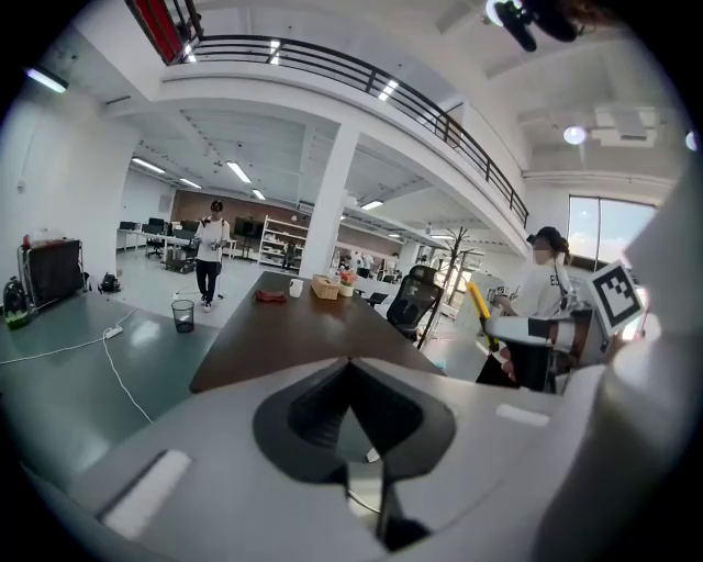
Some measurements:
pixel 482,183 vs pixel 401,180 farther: pixel 401,180
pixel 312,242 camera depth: 5.0 feet
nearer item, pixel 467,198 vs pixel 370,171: pixel 467,198
